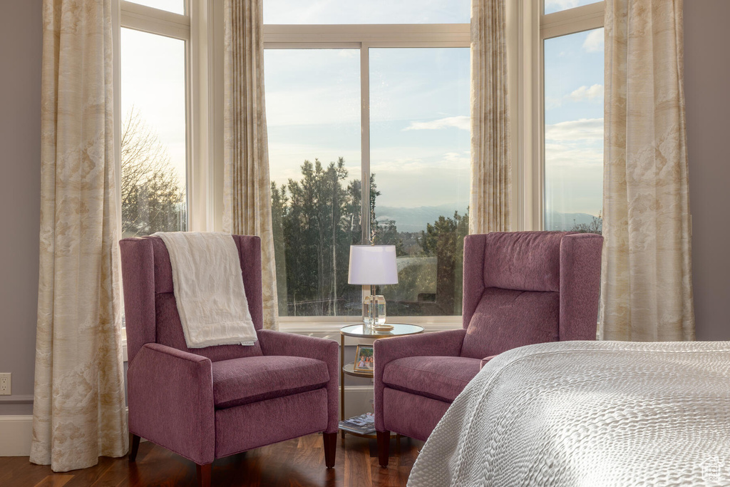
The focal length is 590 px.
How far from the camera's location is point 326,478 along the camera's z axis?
8.67ft

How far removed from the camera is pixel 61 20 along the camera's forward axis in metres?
2.90

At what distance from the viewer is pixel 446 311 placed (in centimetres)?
388

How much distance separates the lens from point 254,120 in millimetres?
3596

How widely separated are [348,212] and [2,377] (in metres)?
2.16

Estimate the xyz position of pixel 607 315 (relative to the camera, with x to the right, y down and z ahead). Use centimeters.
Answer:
(133, 40, 322)

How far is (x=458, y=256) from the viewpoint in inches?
152

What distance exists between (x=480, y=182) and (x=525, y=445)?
2803 mm

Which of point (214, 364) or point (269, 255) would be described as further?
point (269, 255)

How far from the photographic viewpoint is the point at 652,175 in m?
3.13

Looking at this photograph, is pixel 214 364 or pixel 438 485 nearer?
pixel 438 485

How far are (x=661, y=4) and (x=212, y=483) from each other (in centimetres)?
328

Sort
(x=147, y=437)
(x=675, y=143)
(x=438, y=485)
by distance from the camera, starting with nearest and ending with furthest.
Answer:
1. (x=438, y=485)
2. (x=147, y=437)
3. (x=675, y=143)

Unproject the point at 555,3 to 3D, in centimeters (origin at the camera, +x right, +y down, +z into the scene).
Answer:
(121, -152, 373)

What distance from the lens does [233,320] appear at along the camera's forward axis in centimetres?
302

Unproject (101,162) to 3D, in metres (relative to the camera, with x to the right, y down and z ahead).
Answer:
(-1.32, -0.40, 2.94)

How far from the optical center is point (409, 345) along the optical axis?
2883mm

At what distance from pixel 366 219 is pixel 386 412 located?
146cm

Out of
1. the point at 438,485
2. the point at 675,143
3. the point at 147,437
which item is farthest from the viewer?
the point at 675,143

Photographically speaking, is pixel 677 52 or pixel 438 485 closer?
pixel 438 485

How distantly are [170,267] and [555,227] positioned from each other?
235cm

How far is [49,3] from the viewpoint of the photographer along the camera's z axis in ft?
9.52

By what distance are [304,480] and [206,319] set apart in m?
0.91
